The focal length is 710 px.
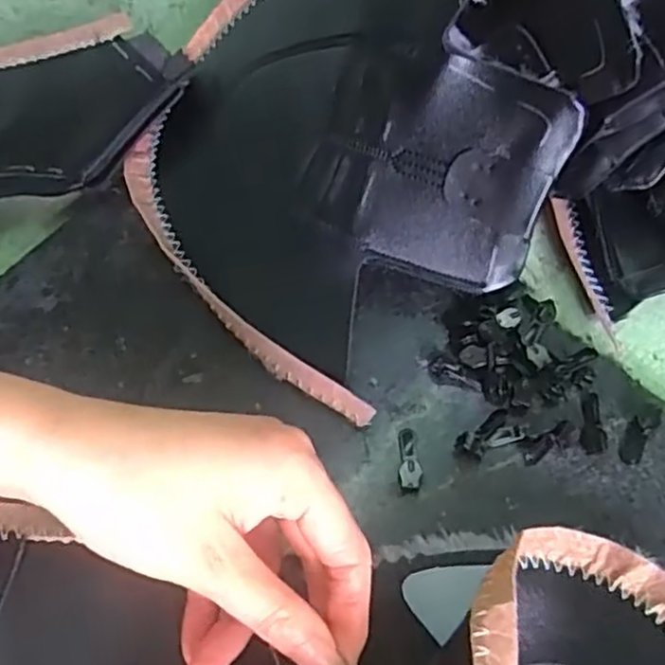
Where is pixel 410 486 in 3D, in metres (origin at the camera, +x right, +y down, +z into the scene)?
(0.034, 0.067, 0.310)

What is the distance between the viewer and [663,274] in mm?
349

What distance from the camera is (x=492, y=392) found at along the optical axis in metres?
0.32

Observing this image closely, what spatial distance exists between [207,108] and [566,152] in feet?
0.63

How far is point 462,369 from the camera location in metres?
0.33

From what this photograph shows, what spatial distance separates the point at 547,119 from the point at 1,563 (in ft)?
0.94

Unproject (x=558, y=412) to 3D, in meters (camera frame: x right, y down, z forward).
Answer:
(0.101, 0.036, 0.319)

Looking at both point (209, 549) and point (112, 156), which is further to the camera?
point (112, 156)

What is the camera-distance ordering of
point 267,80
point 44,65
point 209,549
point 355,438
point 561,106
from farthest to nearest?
point 44,65 > point 267,80 > point 355,438 > point 561,106 > point 209,549

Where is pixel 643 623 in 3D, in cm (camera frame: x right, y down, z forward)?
(11.8, 11.1, 27.1)

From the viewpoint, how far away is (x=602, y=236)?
0.36 m

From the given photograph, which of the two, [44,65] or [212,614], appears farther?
[44,65]

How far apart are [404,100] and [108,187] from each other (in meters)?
0.17

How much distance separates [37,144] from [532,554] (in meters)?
0.32

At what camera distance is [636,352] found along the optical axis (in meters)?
0.36

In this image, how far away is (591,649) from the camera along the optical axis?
0.27 m

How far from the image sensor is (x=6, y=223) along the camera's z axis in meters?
0.41

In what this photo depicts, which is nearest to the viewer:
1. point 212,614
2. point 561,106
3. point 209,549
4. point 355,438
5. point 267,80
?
point 209,549

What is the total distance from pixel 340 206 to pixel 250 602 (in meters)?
0.18

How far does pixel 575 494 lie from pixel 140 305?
8.75 inches

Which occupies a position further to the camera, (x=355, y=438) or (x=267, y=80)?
(x=267, y=80)

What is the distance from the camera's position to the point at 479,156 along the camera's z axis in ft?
1.01

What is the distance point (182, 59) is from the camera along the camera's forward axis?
1.268 feet
